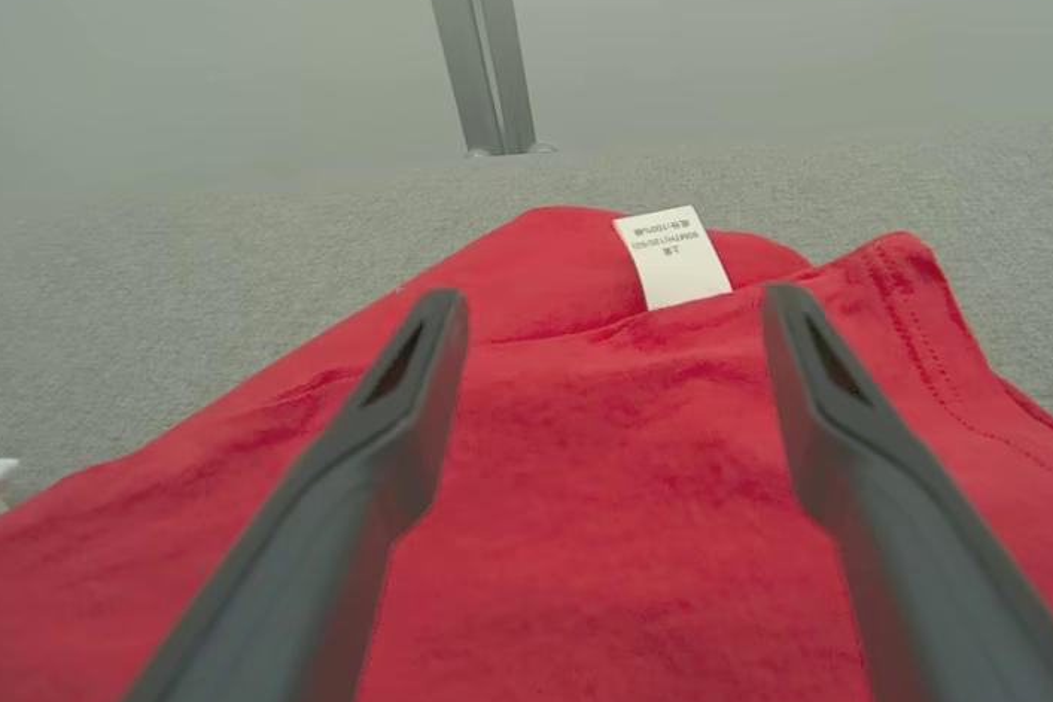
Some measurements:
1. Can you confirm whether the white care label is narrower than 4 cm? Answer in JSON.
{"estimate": true}
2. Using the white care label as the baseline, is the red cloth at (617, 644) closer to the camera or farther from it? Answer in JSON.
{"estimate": "closer"}
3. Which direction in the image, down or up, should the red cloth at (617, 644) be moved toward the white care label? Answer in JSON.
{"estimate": "up"}
